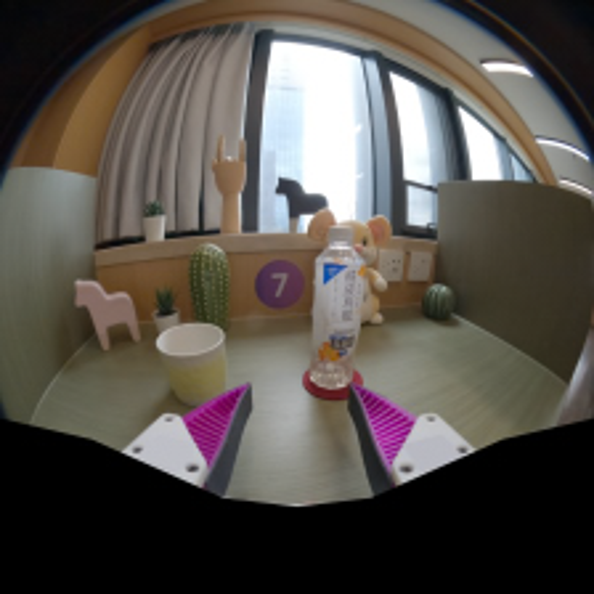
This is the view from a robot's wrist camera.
Measured from the camera, the point at (176, 176) is 65 centimeters away.
From where the picture was taken, the point at (139, 213) is about 62 centimeters away.
Of the point at (388, 380) and the point at (205, 438), the camera is farther from the point at (388, 380).
Relative to the camera, the point at (144, 186) sits at a depth of 62 centimeters.
Looking through the camera, the point at (216, 290) is about 44 centimeters away.
The distance separating the point at (205, 438) and the point at (216, 290) is roughly 38 centimeters.
The point at (388, 380) and the point at (144, 186) sit about 91 centimeters from each other.
